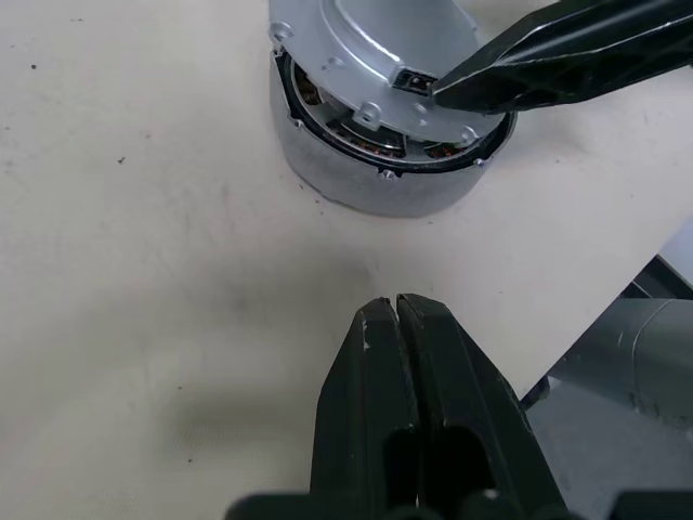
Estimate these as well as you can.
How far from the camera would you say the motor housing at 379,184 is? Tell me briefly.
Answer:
The distance from the camera to the motor housing at 379,184 is 14 centimeters.
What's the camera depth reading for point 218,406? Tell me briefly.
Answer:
In camera coordinates, point 218,406 has a depth of 11 centimeters.
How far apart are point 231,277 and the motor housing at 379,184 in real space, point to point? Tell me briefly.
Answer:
From point 231,277 to the motor housing at 379,184 it is 5 centimeters.
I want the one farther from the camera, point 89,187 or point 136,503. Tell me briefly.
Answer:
Depth comparison of point 89,187 and point 136,503: the farther is point 89,187.
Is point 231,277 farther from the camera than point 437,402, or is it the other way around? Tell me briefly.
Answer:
Between point 437,402 and point 231,277, the one that lies farther from the camera is point 231,277.
